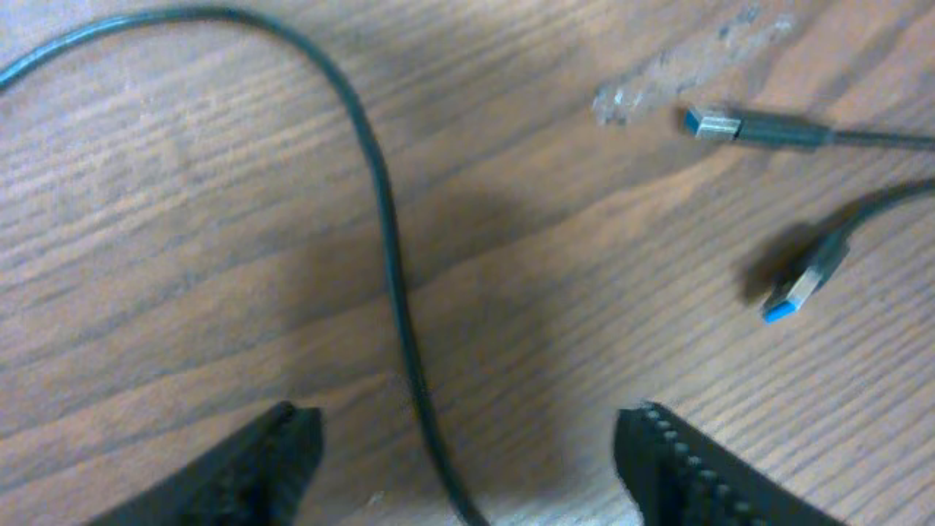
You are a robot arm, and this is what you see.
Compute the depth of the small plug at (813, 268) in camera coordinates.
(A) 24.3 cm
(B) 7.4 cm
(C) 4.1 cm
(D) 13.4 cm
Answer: (D)
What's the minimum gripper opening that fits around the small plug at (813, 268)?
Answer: 1.0 cm
